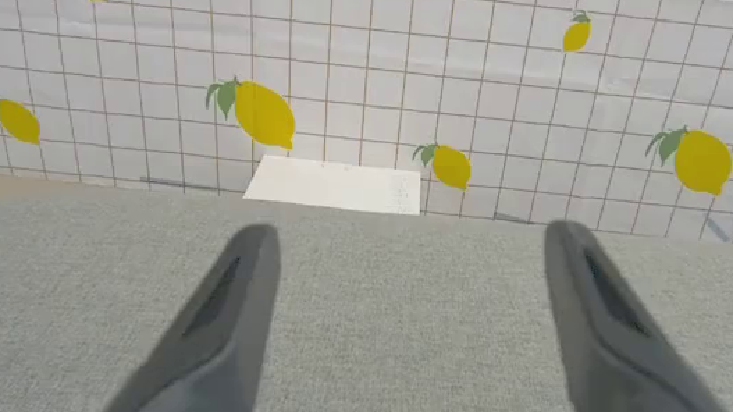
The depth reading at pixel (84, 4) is 31.6 in.
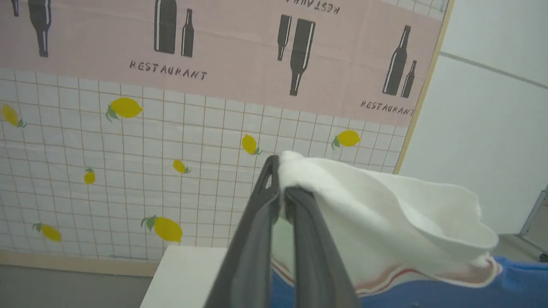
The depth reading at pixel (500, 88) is 30.1 in.
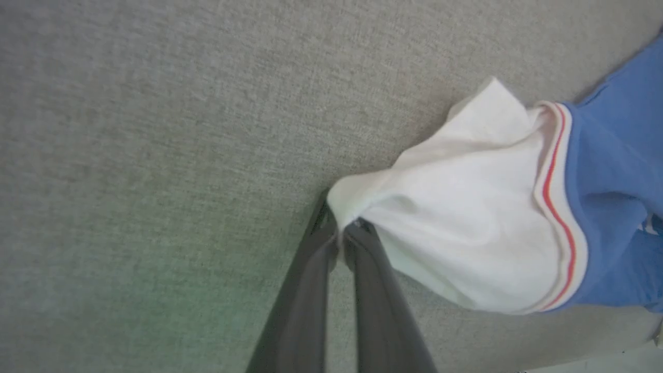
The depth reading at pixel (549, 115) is 5.0 in.
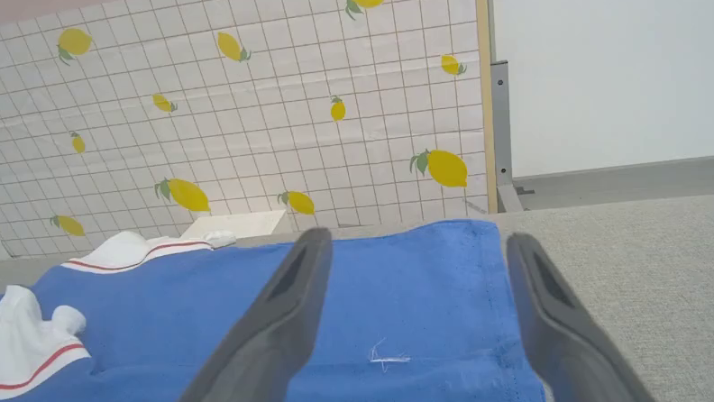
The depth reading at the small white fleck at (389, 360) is 10.5 in.
